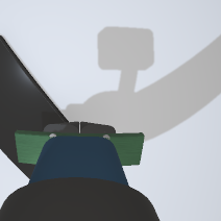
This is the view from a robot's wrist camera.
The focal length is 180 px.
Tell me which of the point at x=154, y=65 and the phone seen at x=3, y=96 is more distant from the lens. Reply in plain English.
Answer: The point at x=154, y=65 is more distant.
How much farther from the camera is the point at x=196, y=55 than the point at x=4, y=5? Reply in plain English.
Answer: The point at x=196, y=55 is farther by 5.1cm.
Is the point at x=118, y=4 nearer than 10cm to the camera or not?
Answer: no
